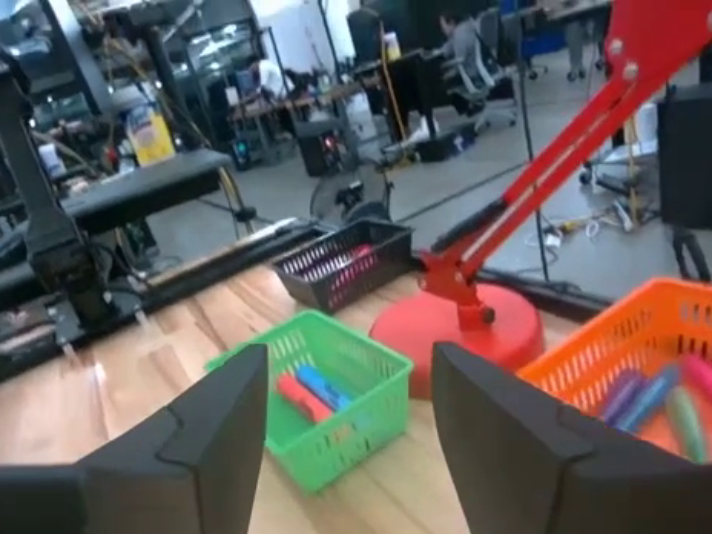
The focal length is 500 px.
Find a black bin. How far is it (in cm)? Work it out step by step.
Pixel: (359, 258)
Edge pixels: (291, 293), (410, 233)
Size in pixels = √((410 − 291)² + (293 − 233)²) = 133 px
Physical size ≈ 16.2 cm
Depth = focal length × physical size / size in pixels = 500 × 16.2 / 133 = 60.9 cm
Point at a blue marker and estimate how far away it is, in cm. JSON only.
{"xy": [312, 379], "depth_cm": 43.0}
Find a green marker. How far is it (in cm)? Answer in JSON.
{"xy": [680, 407], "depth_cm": 30.0}
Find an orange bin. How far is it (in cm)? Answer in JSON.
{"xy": [680, 318], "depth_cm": 33.5}
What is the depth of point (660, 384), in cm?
31.6
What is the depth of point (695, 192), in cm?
211.7
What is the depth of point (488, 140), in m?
5.061
